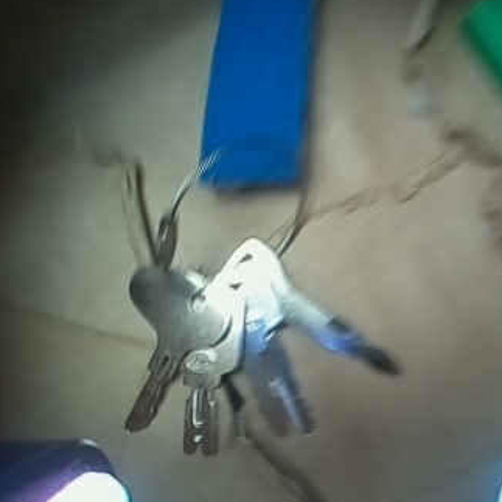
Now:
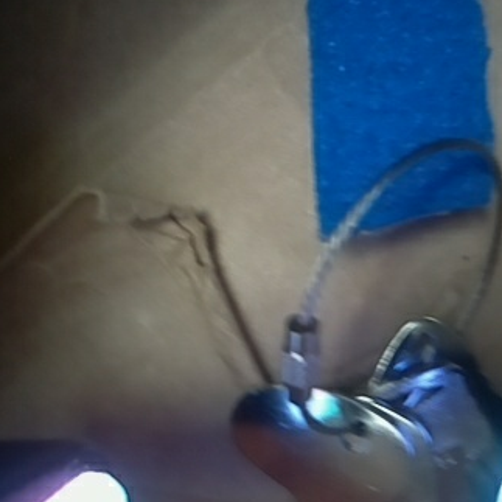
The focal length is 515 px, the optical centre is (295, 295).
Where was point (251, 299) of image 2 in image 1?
[156, 219]
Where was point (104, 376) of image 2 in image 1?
[58, 250]
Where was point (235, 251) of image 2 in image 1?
[152, 189]
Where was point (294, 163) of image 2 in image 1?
[197, 144]
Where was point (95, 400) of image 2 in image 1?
[49, 263]
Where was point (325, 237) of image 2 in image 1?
[198, 182]
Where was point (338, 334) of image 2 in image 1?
[205, 249]
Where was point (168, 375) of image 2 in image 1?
[98, 255]
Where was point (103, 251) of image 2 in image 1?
[72, 174]
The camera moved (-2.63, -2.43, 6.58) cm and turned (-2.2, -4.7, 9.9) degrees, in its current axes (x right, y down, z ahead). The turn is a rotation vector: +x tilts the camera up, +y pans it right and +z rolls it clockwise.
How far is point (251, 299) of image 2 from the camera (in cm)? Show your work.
Match in image 1: (156, 219)
Lens distortion: small
Corrected for the turn = (156, 219) rotated by (2.2, 4.7, -9.9) degrees = (187, 222)
Shift in y = 222 - 299 = -77 px
Pixels from centre = 222 - 295 = -73 px
Depth = (focal length × move down - pixels from centre × move ahead) / shift = (515 × (-2.43) - (-73) × 6.58) / (-77) = (-1251.45 - (-480.34)) / (-77) = -771.11 / (-77) = 10.0 cm
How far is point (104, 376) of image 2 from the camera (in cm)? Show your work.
Match in image 1: (58, 250)
Lens distortion: small
Corrected for the turn = (58, 250) rotated by (2.2, 4.7, -9.9) degrees = (101, 269)
Shift in y = 269 - 376 = -107 px
Pixels from centre = 269 - 295 = -26 px
Depth = (focal length × move down - pixels from centre × move ahead) / shift = (515 × (-2.43) - (-26) × 6.58) / (-107) = (-1251.45 - (-171.08)) / (-107) = -1080.37 / (-107) = 10.1 cm
